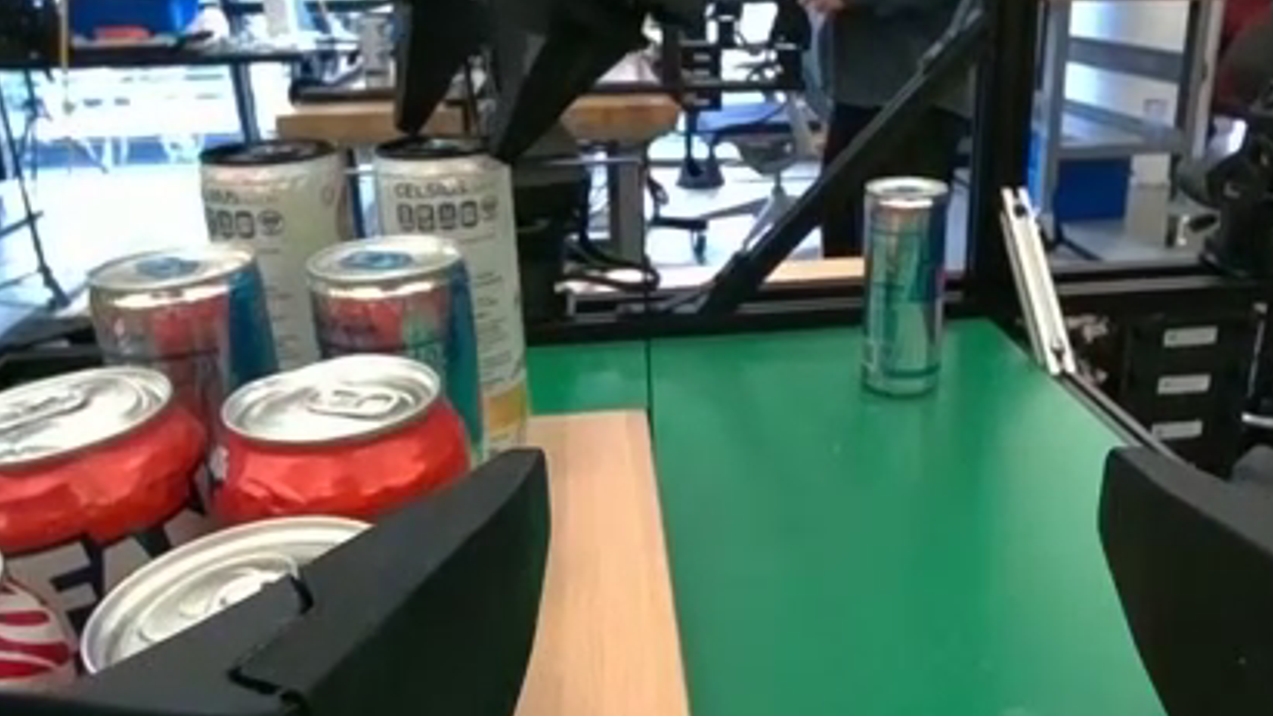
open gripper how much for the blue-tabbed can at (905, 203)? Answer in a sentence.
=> A grasp on the blue-tabbed can at (905, 203) requires a jaw opening of about 5.2cm.
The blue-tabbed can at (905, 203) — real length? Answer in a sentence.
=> A ruler laid along the blue-tabbed can at (905, 203) would read about 14.7cm.
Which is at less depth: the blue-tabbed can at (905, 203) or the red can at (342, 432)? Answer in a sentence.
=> Looking at the blue-tabbed can at (905, 203) and the red can at (342, 432), what sits nearer the lens is the red can.
